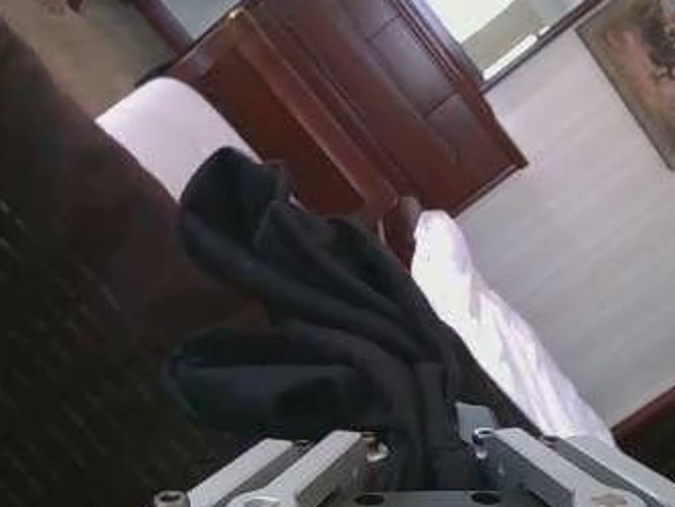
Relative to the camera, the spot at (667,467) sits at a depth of 155 inches.
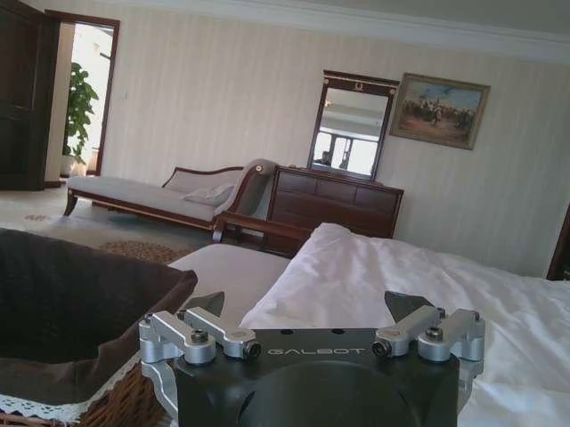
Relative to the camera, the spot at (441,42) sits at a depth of 131 inches.
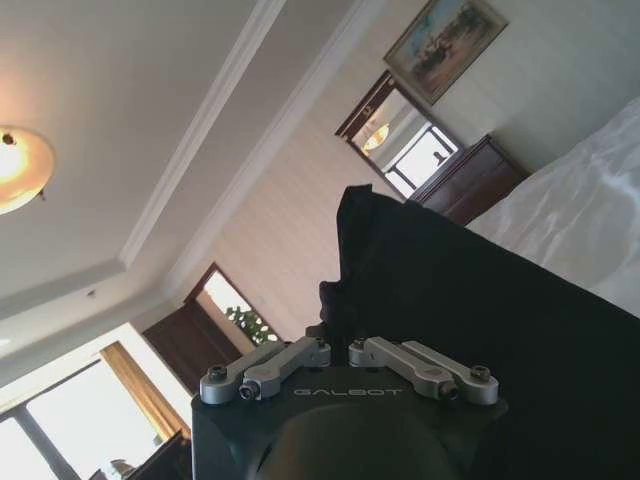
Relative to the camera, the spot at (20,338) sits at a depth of 147 inches.
